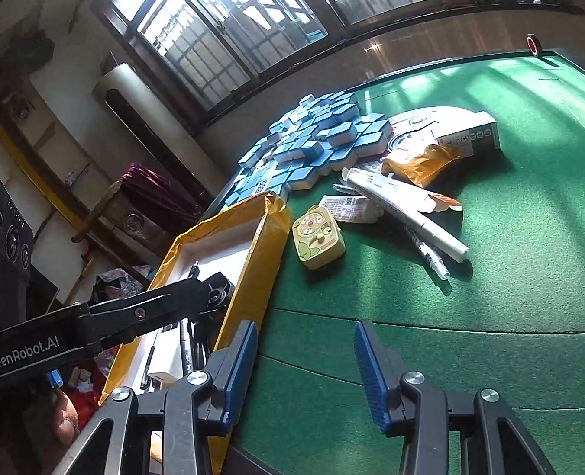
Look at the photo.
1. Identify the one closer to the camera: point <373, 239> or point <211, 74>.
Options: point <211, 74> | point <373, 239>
point <373, 239>
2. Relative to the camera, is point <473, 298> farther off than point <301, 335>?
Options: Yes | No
No
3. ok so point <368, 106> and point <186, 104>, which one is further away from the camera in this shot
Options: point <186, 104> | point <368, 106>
point <186, 104>
